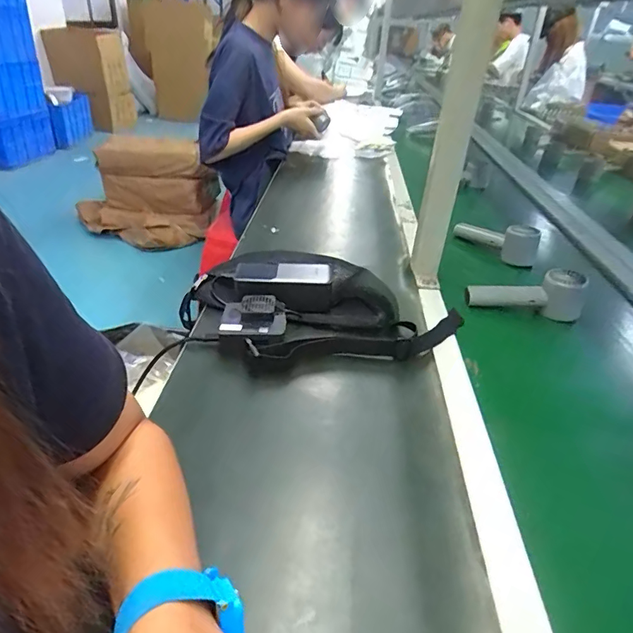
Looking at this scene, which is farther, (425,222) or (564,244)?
(564,244)

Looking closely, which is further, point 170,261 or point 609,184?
point 170,261

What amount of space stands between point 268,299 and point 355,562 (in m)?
0.326

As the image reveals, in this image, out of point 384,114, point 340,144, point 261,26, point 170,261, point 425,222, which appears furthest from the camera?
point 170,261

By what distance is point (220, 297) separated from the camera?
0.641m

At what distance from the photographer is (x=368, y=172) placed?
4.175ft

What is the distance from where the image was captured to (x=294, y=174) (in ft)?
4.621

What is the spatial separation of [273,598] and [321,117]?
1359 mm

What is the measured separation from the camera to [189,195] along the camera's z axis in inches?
102.64

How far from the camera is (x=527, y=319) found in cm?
66.2

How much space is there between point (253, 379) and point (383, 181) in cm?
82.7

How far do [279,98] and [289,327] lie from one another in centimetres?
104.4

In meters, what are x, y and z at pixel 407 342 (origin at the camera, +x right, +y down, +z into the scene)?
(0.109, 0.031, 0.547)

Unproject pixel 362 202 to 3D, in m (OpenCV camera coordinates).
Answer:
(0.117, -0.292, 1.171)

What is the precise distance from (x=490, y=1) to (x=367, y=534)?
1.828ft

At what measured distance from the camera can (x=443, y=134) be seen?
873mm

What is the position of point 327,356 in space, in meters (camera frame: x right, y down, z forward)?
(0.013, 0.048, 0.549)

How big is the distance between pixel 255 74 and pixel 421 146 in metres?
0.653

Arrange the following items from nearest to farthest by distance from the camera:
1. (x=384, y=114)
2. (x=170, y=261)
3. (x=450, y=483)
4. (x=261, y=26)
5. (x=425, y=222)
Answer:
(x=450, y=483)
(x=425, y=222)
(x=261, y=26)
(x=384, y=114)
(x=170, y=261)

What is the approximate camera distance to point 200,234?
8.513ft

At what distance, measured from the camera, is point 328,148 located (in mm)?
1532

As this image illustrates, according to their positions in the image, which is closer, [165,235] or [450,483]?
[450,483]

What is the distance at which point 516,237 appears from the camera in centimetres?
80.3
